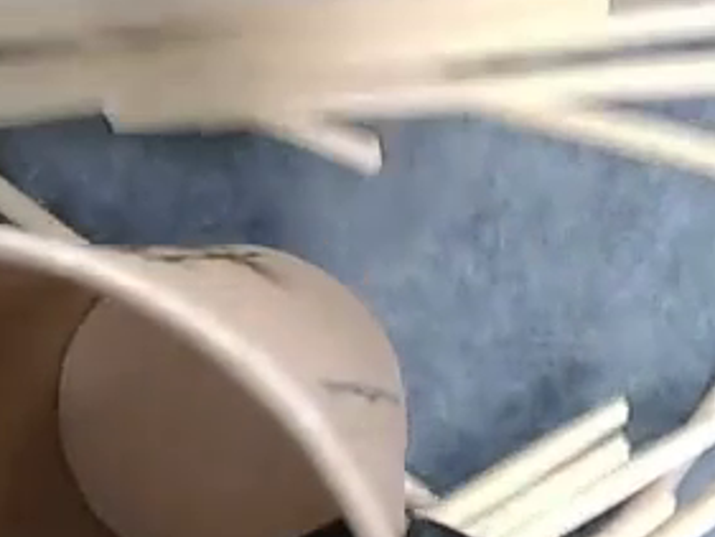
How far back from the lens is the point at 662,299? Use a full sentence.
By my estimate, the point at 662,299 is 0.221 m from the camera.

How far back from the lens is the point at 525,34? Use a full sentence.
By my estimate, the point at 525,34 is 0.219 m from the camera.

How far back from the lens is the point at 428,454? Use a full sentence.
By my estimate, the point at 428,454 is 0.227 m from the camera.

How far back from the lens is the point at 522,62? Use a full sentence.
By my estimate, the point at 522,62 is 0.222 m from the camera.

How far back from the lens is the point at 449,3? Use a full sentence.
By my estimate, the point at 449,3 is 0.221 m from the camera.

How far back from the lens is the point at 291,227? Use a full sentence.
By my estimate, the point at 291,227 is 0.231 m from the camera.

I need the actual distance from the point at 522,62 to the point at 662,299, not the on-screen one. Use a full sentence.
distance from the point at 522,62 to the point at 662,299 is roughly 0.054 m

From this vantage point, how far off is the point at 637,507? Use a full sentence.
Measured from the camera, the point at 637,507 is 0.219 m away.

